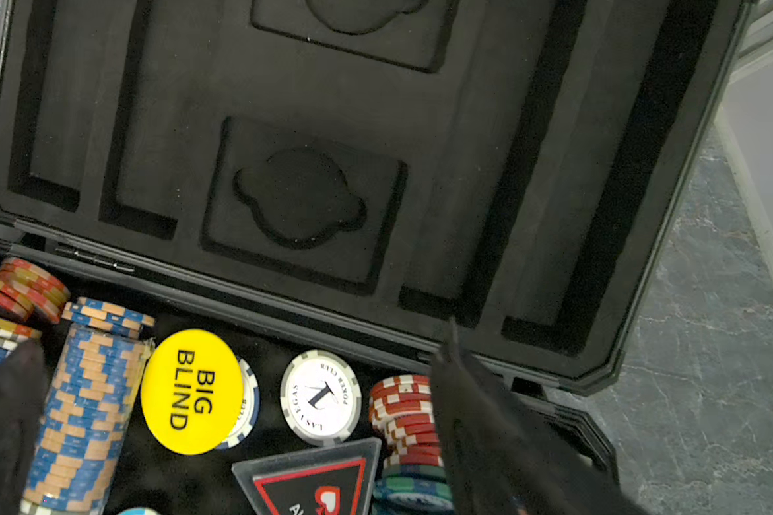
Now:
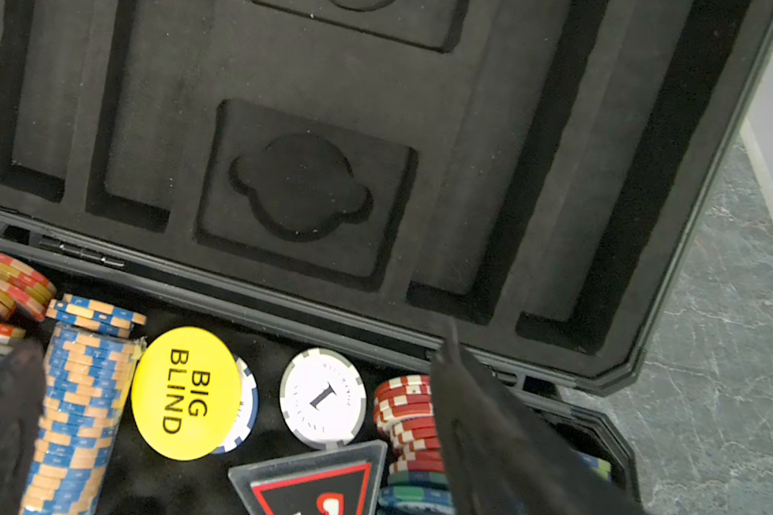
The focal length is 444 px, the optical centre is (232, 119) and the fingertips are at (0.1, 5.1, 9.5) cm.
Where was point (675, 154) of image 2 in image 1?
[646, 167]
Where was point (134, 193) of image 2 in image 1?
[144, 203]
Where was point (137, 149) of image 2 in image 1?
[147, 162]
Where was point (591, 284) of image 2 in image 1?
[573, 290]
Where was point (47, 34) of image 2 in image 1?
[64, 55]
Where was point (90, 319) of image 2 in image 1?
[103, 321]
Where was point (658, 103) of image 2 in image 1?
[631, 120]
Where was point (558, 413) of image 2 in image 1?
[544, 412]
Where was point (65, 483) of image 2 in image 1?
[80, 472]
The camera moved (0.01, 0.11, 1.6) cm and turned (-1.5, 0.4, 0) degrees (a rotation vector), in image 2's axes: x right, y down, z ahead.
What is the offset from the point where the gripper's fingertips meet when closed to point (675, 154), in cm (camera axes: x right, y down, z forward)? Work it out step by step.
Match in image 1: (646, 167)
Lens distortion: small
Without the rotation = (646, 167) rotated by (1.5, -0.4, 0) degrees = (639, 155)
Shift in x = 639 - 675 = -36 px
Pixels from centre = 639 - 232 = 407 px
Depth = (focal length · move right - pixels from centre · move ahead) / shift = (444 · 0.01 - 407 · 1.6) / (-36) = (4.44 - 651.2) / (-36) = -646.76 / (-36) = 18.0 cm
Right of the camera = (x - centre x) · depth / focal length = (675 - 232) · 18.0 / 444 = 18.0 cm
Down from the camera = (y - centre y) · depth / focal length = (154 - 119) · 18.0 / 444 = 1.4 cm
Offset = (right, down, depth) - fingertips = (18.0, 1.4, 18.0) - (0.1, 5.1, 9.5) = (17.9, -3.7, 8.5) cm
Is that point where the fingertips would close? no
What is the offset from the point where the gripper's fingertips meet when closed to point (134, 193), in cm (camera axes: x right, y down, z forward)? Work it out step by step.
Match in image 1: (144, 203)
Lens distortion: small
Without the rotation = (144, 203) rotated by (1.5, -0.4, 0) degrees = (141, 191)
Shift in x = 141 - 134 = 7 px, too small to triangulate
Depth ≈ 21.2 cm
Right of the camera ≈ -4.7 cm
Down from the camera ≈ 3.3 cm
Offset = (right, down, depth) - fingertips = (-4.7, 3.3, 21.2) - (0.1, 5.1, 9.5) = (-4.8, -1.8, 11.7) cm
Is that point where the fingertips would close? no
